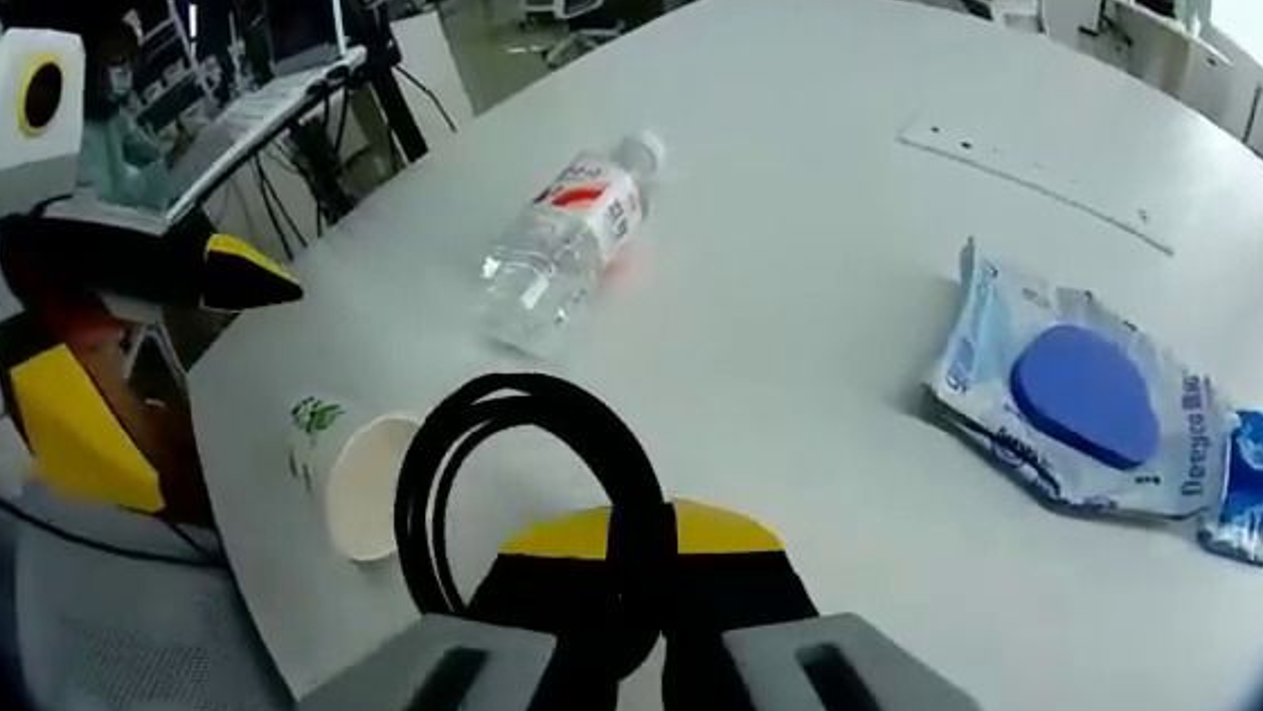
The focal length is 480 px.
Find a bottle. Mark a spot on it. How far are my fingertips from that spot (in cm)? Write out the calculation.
Where the fingertips would meet: at (669, 484), depth ≈ 12.8 cm
Bottle: at (552, 255), depth ≈ 24.9 cm
Ahead = object depth − fingertip depth = 24.9 − 12.8 = 12.1 cm
Right of the fingertips ≈ -5.2 cm
Down from the fingertips ≈ -7.4 cm
Straight-line distance = √(ahead² + right² + down²) = √(12.1² + (-5.2)² + (-7.4)²) = 15.1 cm
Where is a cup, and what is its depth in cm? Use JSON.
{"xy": [347, 462], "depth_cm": 16.3}
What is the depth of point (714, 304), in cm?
26.5
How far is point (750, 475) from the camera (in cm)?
19.3
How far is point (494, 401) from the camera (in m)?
0.155
